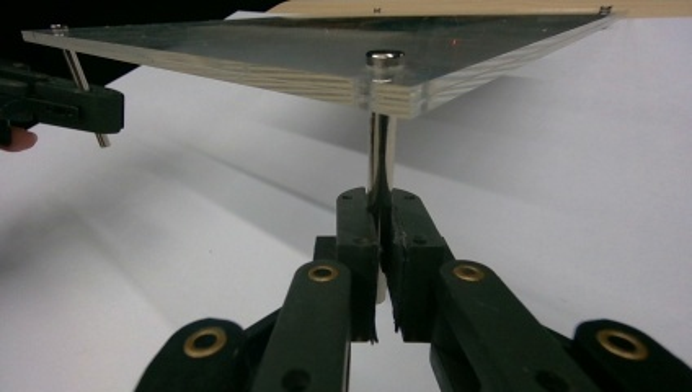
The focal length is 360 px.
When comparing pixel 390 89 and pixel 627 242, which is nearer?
pixel 390 89

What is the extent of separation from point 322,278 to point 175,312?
0.503 ft

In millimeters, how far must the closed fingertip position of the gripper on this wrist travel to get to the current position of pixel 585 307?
98

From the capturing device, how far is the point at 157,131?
34.4 centimetres

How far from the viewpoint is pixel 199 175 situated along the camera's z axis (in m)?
0.273

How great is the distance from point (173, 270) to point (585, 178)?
0.233m

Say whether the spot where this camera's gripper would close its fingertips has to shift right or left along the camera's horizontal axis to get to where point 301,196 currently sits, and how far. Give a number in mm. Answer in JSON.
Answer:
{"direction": "left", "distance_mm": 37}

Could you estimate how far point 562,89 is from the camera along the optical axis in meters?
0.237

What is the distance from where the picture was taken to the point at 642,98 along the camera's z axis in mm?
212

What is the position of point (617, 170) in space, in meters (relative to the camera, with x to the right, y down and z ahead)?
(0.140, -0.013, 0.181)

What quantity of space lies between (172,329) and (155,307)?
0.020m

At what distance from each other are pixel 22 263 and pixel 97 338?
11.7 cm

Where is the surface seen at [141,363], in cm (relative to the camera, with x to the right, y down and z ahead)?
(-9.9, 8.1, 17.0)

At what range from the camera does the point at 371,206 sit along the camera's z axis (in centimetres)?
8.4

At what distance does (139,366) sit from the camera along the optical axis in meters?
0.170

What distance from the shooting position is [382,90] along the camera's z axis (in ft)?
0.200

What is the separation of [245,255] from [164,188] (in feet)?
0.374

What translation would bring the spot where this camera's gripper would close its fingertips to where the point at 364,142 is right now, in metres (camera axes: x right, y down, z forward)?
(0.005, -0.044, 0.138)

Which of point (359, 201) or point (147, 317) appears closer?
point (359, 201)

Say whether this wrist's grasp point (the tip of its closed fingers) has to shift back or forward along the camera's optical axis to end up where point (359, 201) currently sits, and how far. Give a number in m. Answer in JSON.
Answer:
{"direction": "back", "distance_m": 0.023}

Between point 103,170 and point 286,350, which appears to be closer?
point 286,350

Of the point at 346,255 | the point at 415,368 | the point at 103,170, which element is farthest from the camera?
the point at 103,170

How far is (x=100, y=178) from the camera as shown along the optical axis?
30.6cm

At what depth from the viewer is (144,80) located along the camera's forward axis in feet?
1.481

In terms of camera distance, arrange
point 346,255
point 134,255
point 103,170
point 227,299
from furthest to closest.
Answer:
point 103,170 > point 134,255 > point 227,299 > point 346,255

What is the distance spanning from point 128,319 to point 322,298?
0.587ft

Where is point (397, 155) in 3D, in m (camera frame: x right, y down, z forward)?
(0.034, -0.026, 0.231)
